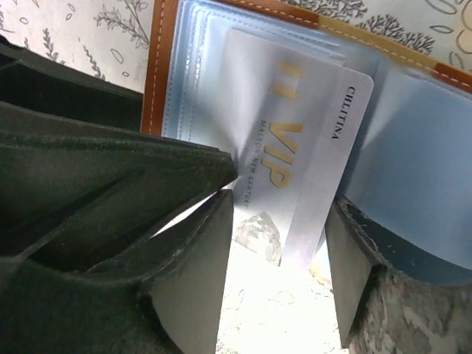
the thin credit card at (293, 99) width (real) (m): 0.05
depth to the thin credit card at (293, 99) (m): 0.12
